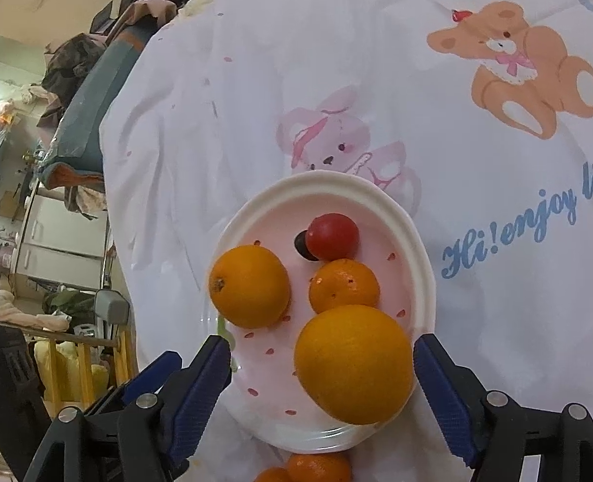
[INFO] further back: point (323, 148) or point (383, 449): point (323, 148)
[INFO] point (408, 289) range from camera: 163 millimeters
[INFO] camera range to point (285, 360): 220 millimeters
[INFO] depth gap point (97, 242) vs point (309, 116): 1918 millimeters
